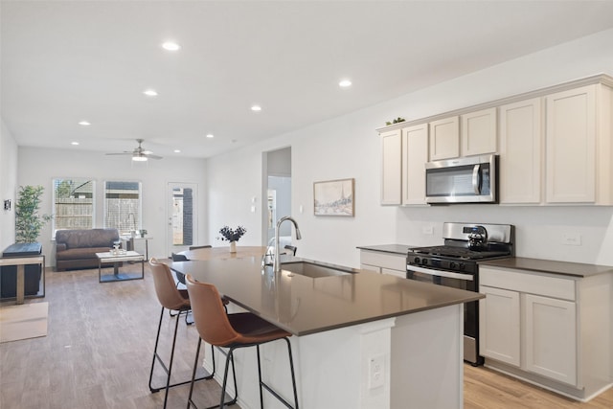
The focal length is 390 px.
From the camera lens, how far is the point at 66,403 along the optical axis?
2.73m

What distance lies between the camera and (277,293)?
2020 millimetres

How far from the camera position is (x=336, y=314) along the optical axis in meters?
1.61

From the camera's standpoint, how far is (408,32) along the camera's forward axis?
9.90 ft

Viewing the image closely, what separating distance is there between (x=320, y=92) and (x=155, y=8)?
224 centimetres

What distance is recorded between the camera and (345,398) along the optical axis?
5.50 feet

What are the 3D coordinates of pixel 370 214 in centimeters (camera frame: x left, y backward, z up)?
(-83, -511, -12)

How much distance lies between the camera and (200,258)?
464 cm

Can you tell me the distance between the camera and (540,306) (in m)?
2.84

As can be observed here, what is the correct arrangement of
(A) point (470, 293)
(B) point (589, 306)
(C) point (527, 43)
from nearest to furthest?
1. (A) point (470, 293)
2. (B) point (589, 306)
3. (C) point (527, 43)

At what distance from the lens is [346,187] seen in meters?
5.48

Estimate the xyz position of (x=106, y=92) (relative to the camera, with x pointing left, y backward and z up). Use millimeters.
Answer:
(2311, -4562, 1297)

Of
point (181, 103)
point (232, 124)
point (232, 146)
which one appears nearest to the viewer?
point (181, 103)

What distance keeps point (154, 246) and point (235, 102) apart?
642 centimetres

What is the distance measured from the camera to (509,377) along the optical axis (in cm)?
309

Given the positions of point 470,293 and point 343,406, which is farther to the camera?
point 470,293

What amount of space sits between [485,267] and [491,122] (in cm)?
126

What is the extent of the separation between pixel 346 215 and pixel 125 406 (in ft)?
11.6

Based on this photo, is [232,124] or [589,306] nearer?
[589,306]

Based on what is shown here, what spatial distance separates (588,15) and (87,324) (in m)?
5.58

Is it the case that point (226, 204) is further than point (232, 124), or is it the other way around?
point (226, 204)

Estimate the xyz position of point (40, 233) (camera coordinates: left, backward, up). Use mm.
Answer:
(5947, -8820, -643)

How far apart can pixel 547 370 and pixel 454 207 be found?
169 cm
